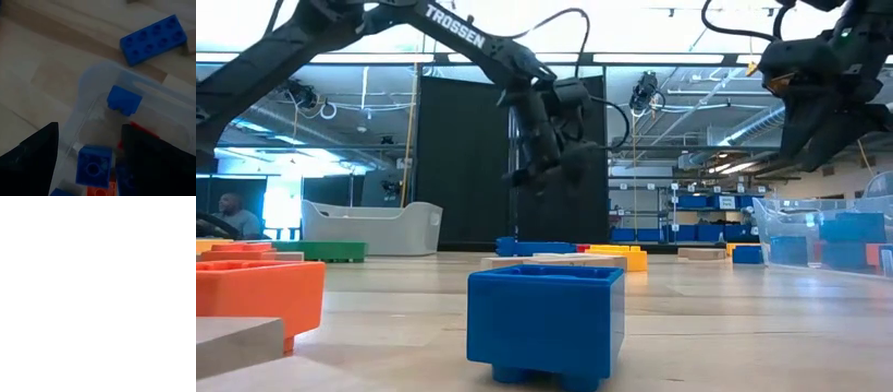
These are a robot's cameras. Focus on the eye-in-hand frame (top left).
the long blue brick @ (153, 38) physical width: 34 mm
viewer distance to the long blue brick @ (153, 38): 194 mm
